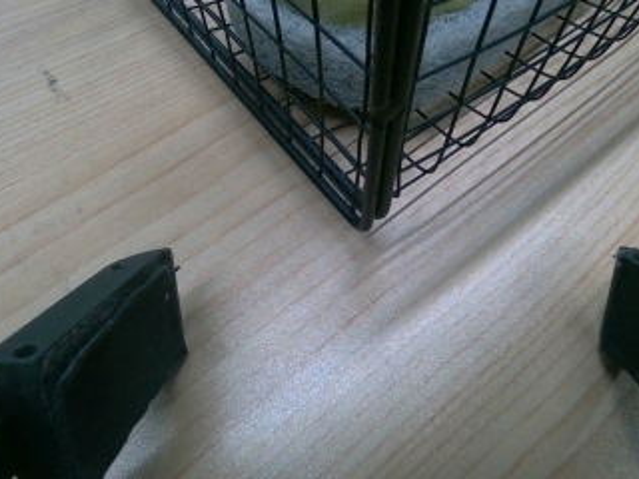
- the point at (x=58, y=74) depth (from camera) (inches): 5.6
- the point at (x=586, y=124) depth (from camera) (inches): 4.8
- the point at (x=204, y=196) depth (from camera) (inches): 4.7
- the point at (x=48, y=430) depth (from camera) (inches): 2.1
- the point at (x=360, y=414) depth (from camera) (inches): 3.6
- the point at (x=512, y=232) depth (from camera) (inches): 4.3
